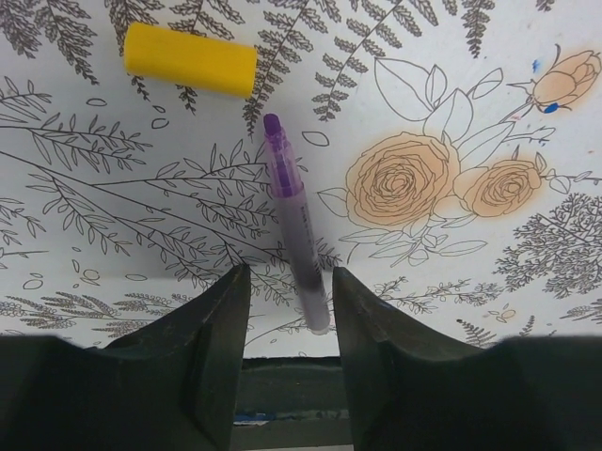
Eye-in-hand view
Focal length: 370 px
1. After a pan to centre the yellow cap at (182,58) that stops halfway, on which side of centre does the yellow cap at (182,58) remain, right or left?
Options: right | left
left
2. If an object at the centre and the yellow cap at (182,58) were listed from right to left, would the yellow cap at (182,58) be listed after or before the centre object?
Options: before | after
after
